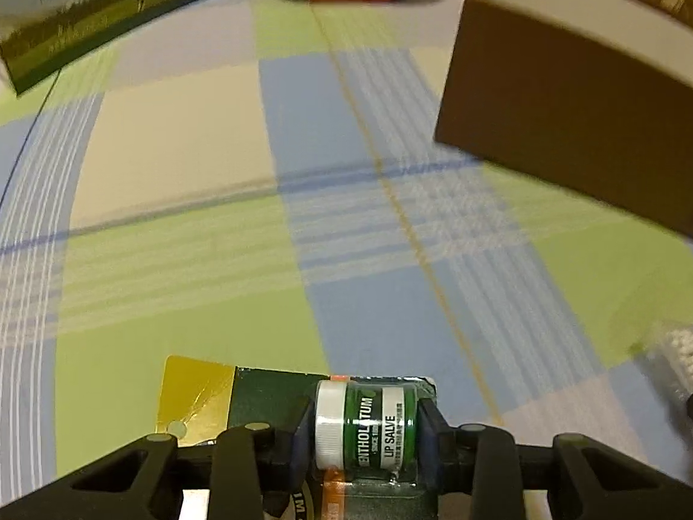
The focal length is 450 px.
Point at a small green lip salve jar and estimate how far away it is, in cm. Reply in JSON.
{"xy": [364, 422], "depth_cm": 13.3}
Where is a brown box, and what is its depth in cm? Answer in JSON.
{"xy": [575, 84], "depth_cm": 23.8}
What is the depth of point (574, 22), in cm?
38.8
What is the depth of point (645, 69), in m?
0.21
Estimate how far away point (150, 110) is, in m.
0.32
